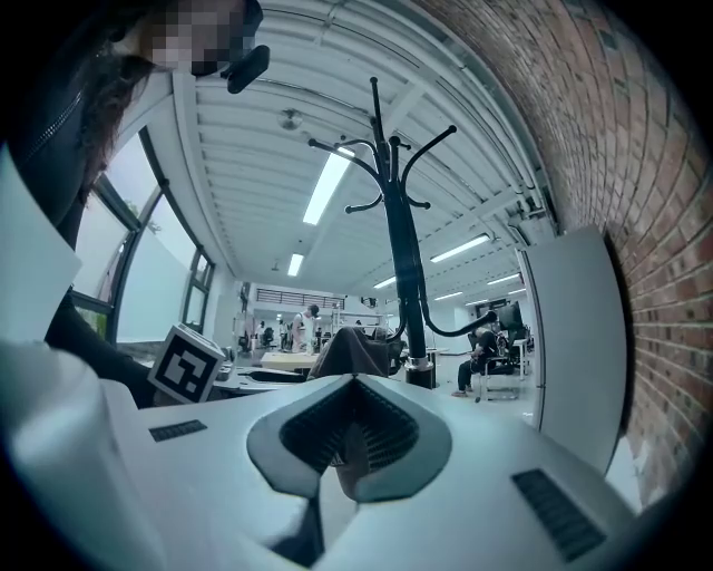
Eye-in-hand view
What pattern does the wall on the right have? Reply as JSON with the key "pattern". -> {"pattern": "brick"}
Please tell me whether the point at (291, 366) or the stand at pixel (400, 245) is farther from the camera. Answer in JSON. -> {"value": "point at (291, 366)"}
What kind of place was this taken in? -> indoor open-plan office or workshop
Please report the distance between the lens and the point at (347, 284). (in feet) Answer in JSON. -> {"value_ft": 13.8}
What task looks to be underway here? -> Someone seems to be handling or setting up gripper equipment near a coat stand, but the exact task isn't clear.
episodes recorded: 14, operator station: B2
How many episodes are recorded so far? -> 14 episodes
